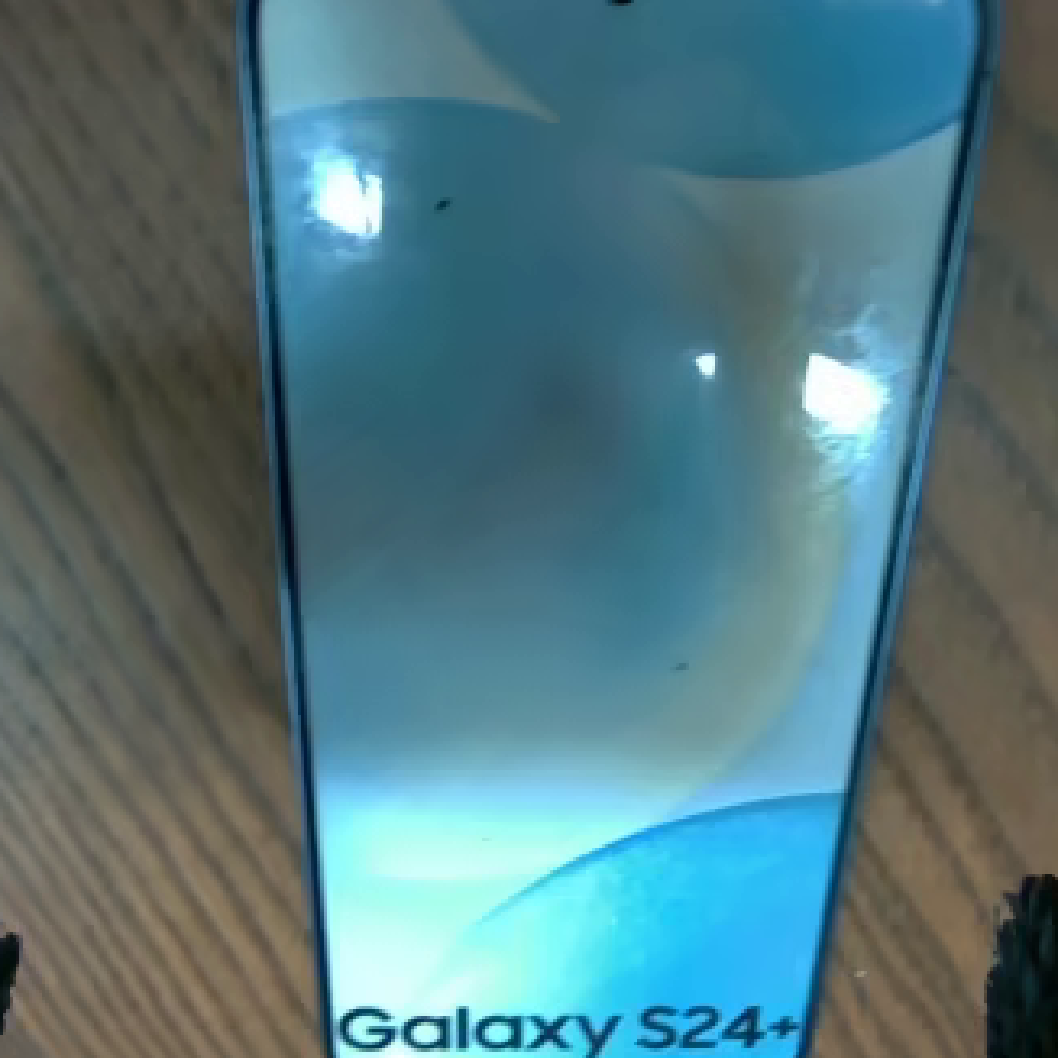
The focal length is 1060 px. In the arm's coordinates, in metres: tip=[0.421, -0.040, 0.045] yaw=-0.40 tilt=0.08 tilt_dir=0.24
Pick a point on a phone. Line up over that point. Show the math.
Phone: at (613, 192)
Where the gripper would land: (482, 705)
Offset right in the image ≈ 0.013 m
Offset up in the image ≈ 0.061 m
Image right, in the arm's axes = (cos(yaw), sin(yaw)) = (cos(-0.40), sin(-0.40)) = (0.921, -0.389)
Image up, in the arm's axes = (-sin(yaw), cos(yaw)) = (0.389, 0.921)
Move = offset right × image right + offset up × image up = 0.013 × (0.921, -0.389) + 0.061 × (0.389, 0.921) = (0.036, 0.051) m
Target = tip + move = (0.421, -0.040) + (0.036, 0.051) = (0.457, 0.011) m
Length of the move = √(0.036² + 0.051²) = 0.062 m
Lined up to begin with (within 0.02 m)? 0.062 ≥ 0.02, so no
